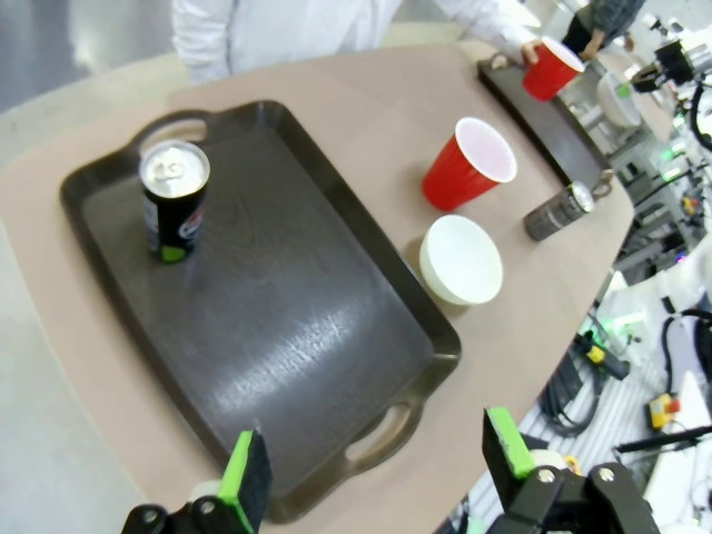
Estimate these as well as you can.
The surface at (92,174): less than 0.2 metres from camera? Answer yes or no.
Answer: no
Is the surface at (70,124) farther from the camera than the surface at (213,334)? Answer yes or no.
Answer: yes
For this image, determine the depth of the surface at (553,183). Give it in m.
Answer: 0.734
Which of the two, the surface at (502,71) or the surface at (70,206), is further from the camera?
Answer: surface at (502,71)
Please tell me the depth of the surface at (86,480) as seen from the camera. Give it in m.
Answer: 0.880
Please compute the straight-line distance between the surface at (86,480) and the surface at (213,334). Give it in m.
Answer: 0.970
